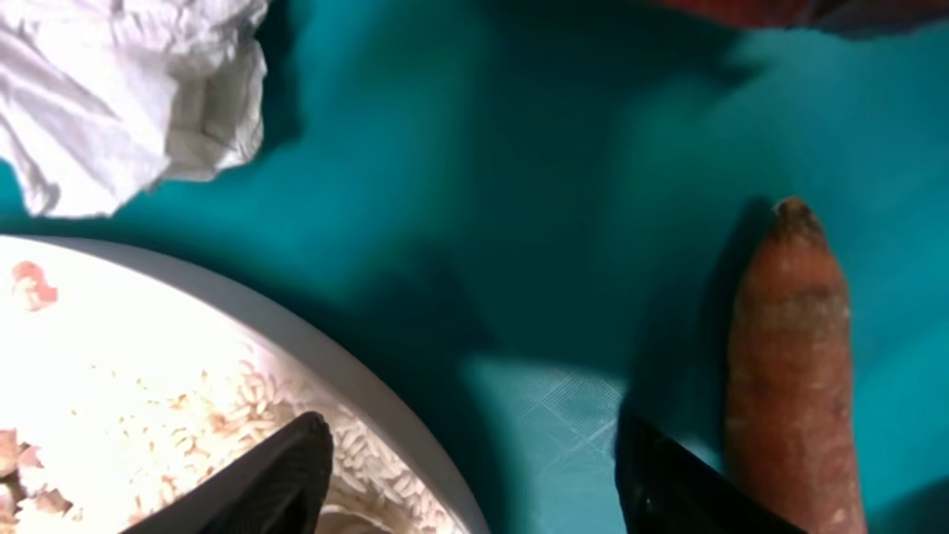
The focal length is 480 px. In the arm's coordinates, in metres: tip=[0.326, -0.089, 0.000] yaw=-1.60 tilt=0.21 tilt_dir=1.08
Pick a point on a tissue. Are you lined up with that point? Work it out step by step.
Tissue: at (134, 73)
Going straight down, the gripper lands at: (477, 417)
Offset right in the image ≈ -0.037 m
Offset up in the image ≈ 0.066 m
Image right, in the arm's axes = (cos(yaw), sin(yaw)) = (cos(-1.60), sin(-1.60)) = (-0.029, -1.000)
Image up, in the arm's axes = (-sin(yaw), cos(yaw)) = (1.000, -0.029)
Move = offset right × image right + offset up × image up = -0.037 × (-0.029, -1.000) + 0.066 × (1.000, -0.029) = (0.067, 0.035) m
New position = tip + move = (0.326, -0.089) + (0.067, 0.035) = (0.393, -0.054) m
Length of the move = √(0.067² + 0.035²) = 0.076 m
Lined up (within 0.02 m)? 0.076 ≥ 0.02, so no
